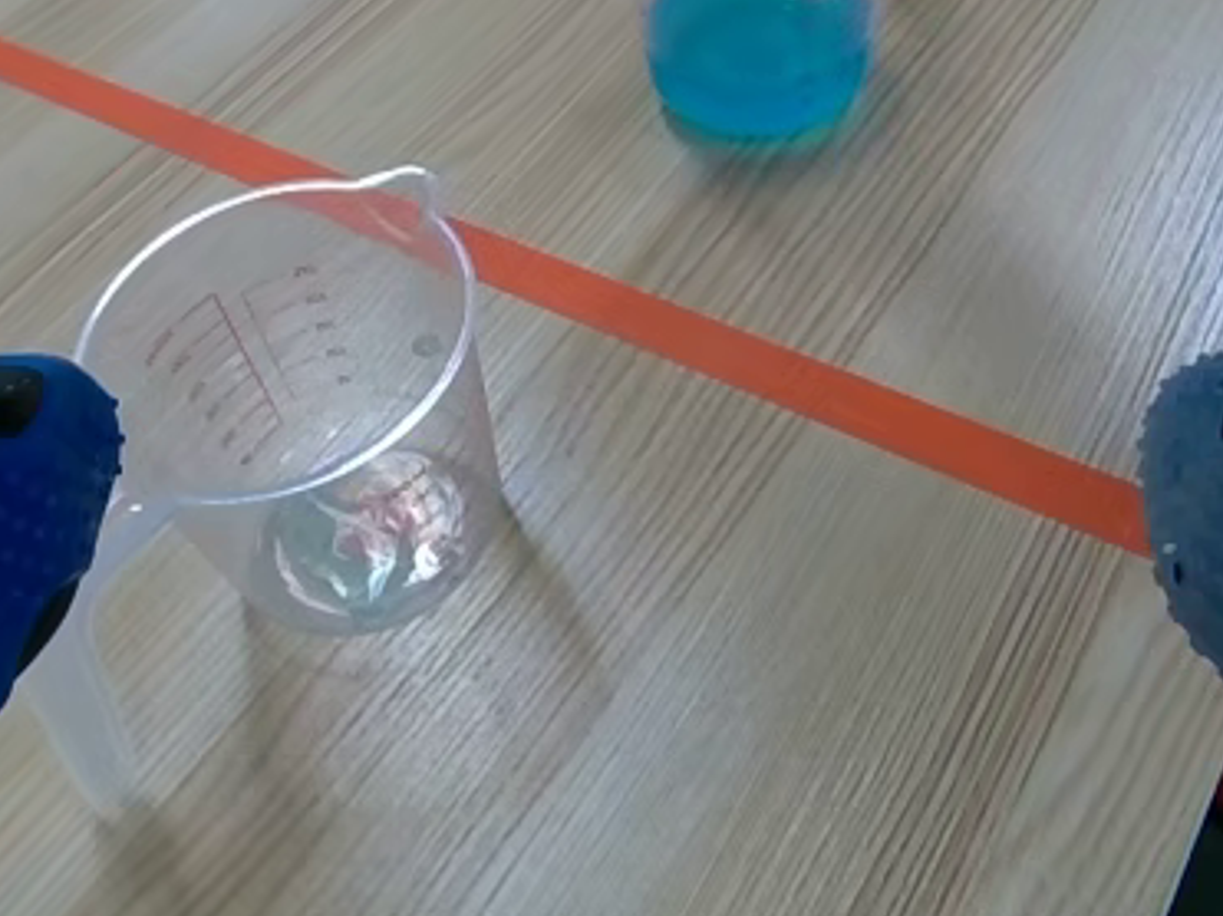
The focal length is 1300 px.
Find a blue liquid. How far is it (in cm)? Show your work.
Location: (756, 44)
Opposite edges: (651, 52), (868, 52)
Apparent size = 868 − 651 = 217 px
Actual size ≈ 7.0 cm
Distance from the camera = focal length × actual size ÷ apparent size = 1300 × 7.0 ÷ 217 = 41.9 cm
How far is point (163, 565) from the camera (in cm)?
36.2
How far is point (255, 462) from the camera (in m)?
0.361
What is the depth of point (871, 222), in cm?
40.6
